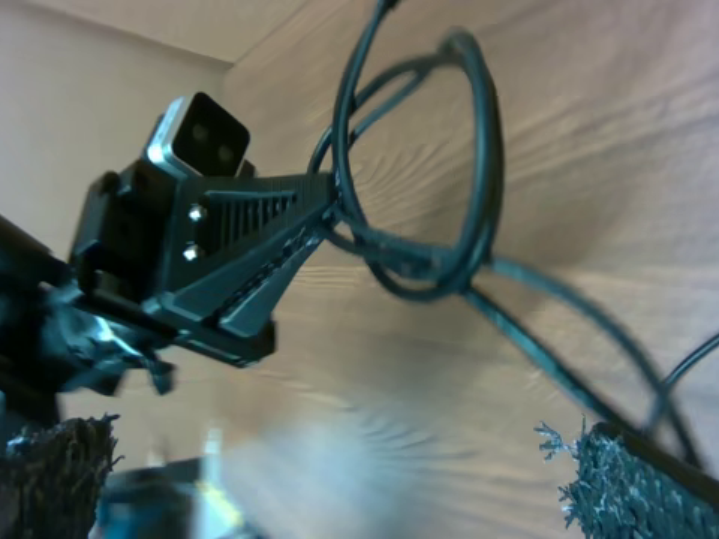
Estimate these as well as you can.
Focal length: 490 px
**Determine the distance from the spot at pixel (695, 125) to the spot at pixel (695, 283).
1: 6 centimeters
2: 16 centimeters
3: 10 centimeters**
3

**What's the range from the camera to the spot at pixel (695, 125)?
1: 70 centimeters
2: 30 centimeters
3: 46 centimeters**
2

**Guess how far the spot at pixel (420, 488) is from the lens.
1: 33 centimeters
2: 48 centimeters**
2

